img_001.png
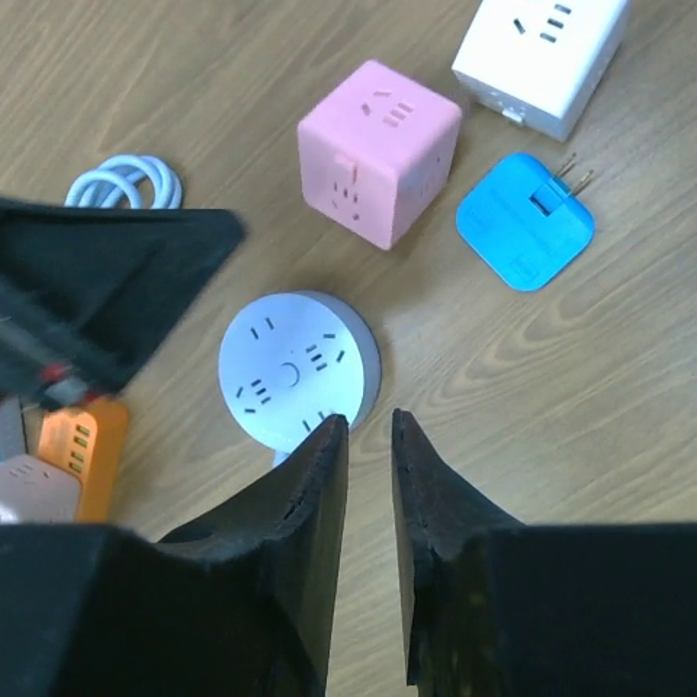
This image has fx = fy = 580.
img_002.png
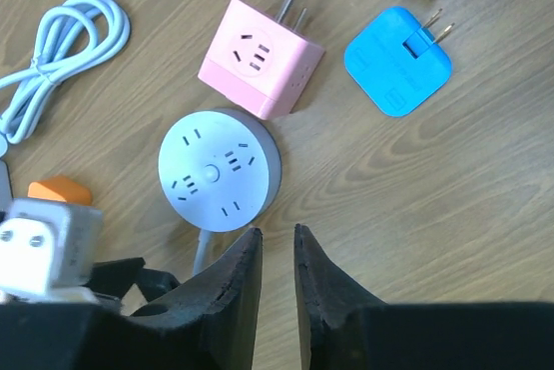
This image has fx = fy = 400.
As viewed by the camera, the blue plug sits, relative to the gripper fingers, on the right.
